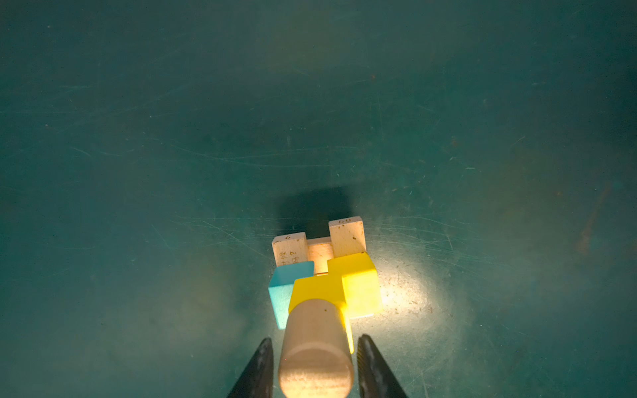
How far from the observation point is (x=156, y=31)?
0.163 meters

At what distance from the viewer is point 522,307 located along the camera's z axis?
0.204 m

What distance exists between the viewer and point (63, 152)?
0.602 ft

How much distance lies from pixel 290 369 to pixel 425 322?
0.585 feet

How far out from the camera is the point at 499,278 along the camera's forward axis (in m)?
0.199

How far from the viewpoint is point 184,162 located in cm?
18.3

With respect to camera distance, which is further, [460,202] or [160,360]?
[160,360]

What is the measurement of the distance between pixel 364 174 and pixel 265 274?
12.0 centimetres

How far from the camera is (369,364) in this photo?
0.076m

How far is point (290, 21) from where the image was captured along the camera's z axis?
0.159m

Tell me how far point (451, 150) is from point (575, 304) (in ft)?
0.595

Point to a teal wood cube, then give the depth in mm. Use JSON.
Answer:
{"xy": [286, 287], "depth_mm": 142}

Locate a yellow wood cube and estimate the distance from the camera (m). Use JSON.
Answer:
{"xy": [360, 286], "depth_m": 0.141}

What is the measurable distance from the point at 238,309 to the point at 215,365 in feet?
0.224

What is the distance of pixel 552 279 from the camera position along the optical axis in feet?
0.647

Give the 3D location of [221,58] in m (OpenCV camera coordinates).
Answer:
(-0.069, -0.112, 0.165)

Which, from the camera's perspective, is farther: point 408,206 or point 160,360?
point 160,360

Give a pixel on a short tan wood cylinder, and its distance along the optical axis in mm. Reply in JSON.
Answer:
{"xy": [315, 320], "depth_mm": 90}

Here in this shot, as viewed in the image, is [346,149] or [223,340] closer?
[346,149]

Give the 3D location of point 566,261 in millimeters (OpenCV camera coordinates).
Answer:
(220, 33, 193)
